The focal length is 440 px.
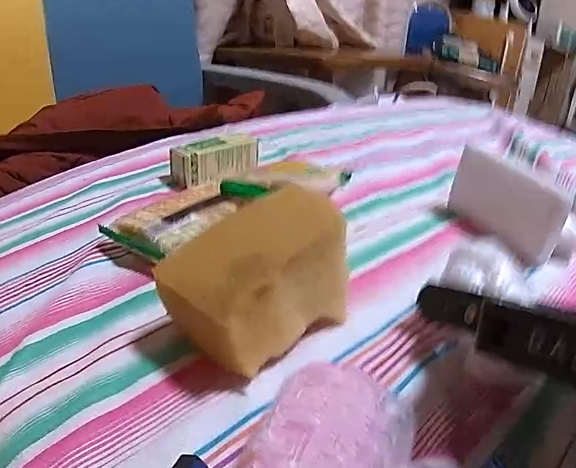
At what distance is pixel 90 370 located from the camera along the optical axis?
17.1 cm

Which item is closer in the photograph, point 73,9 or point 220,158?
point 220,158

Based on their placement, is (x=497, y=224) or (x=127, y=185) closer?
(x=497, y=224)

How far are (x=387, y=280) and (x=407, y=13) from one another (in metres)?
1.822

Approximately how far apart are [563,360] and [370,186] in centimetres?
27.4

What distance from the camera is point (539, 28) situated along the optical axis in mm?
2256

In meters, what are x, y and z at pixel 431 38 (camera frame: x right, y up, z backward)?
(0.624, 0.954, -1.854)

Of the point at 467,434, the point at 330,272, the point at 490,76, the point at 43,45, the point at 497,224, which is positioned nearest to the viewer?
the point at 467,434

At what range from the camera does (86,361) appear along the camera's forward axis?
0.577ft

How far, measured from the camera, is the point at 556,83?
7.595 ft

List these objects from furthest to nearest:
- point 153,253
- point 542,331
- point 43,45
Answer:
point 43,45, point 153,253, point 542,331

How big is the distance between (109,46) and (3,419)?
929 mm

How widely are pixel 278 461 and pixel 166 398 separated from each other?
0.072 metres

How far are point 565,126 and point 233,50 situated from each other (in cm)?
211.9

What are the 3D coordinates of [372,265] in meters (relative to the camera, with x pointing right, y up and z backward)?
(0.049, -0.018, -0.251)

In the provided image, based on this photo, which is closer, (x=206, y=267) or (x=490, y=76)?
(x=206, y=267)

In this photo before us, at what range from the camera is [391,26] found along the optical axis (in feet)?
5.348

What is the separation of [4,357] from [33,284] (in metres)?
0.061

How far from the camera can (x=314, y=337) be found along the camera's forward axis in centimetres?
19.2

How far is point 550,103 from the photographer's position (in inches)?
92.30

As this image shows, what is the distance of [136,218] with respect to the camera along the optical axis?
0.843ft

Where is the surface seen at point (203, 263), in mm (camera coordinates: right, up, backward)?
(-33, -11, -168)

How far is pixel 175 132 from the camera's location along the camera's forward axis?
0.539 meters
